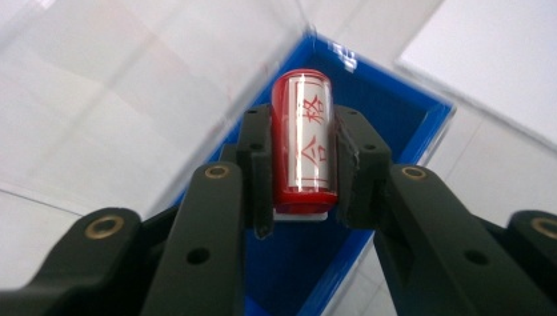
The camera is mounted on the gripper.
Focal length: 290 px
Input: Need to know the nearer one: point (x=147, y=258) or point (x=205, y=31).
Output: That's point (x=147, y=258).
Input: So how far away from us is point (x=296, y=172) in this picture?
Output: 9.5 centimeters from the camera.
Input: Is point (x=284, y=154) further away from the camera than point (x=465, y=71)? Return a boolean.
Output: false
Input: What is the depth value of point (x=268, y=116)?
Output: Its depth is about 10.7 centimeters.
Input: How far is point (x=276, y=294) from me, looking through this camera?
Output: Depth: 12.2 centimeters.
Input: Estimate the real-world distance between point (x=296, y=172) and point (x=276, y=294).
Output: It's about 6.0 centimeters.
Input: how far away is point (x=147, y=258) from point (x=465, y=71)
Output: I get 16.8 centimeters.
